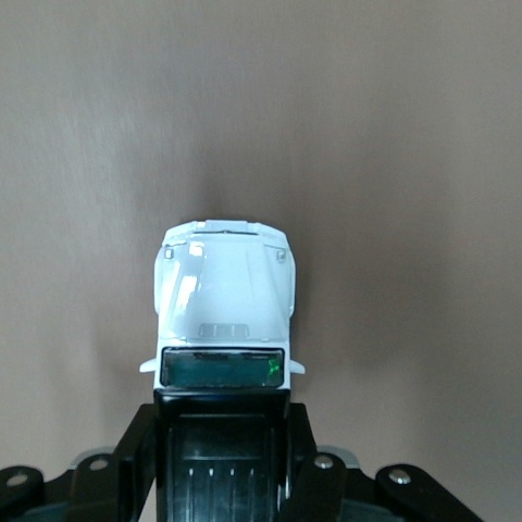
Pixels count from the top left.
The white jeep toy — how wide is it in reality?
4.8 cm

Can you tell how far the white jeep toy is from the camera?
14.2 cm

